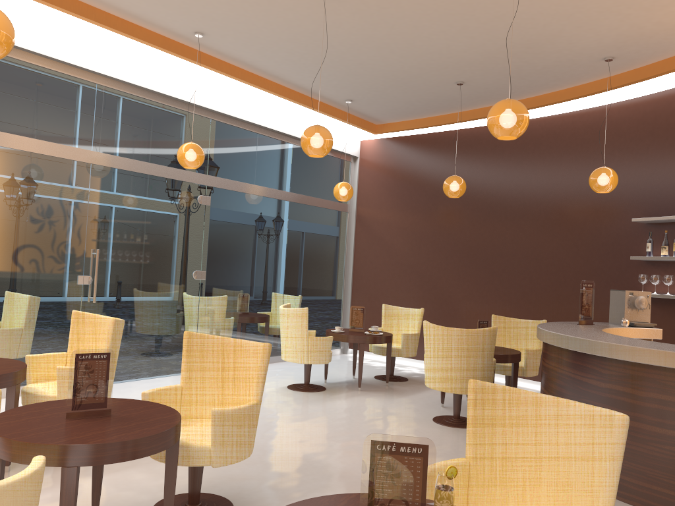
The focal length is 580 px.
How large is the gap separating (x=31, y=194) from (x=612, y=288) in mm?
6773

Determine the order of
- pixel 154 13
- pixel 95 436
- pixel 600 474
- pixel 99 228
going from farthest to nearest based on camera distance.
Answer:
pixel 99 228 → pixel 154 13 → pixel 95 436 → pixel 600 474

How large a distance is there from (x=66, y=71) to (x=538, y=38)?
4.99 metres

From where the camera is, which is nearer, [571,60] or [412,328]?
[571,60]

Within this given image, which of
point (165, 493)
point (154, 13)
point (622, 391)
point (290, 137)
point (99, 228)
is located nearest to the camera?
point (165, 493)

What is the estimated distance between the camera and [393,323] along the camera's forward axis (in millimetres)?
8525

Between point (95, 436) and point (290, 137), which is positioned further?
point (290, 137)

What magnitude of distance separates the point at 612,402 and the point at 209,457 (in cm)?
261

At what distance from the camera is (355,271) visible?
10.3 m

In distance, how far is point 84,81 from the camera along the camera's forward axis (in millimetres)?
6425

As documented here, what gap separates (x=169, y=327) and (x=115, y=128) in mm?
2509

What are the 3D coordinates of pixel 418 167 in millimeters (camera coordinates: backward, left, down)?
(-9648, -1344, -1420)

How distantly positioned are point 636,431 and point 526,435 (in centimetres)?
163

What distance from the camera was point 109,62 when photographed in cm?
656

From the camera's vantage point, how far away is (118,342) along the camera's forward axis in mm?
4484

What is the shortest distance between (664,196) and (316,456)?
5.04 meters

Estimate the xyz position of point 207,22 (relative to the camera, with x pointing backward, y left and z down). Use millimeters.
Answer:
(-6151, 1370, -2431)

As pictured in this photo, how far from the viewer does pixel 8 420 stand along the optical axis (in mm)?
2749

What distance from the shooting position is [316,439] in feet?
16.6

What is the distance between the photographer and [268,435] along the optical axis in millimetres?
5086

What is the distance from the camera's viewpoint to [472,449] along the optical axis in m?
2.58

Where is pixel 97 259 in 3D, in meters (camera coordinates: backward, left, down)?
(-6.54, 2.69, 0.08)

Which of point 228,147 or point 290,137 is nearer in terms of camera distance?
point 228,147
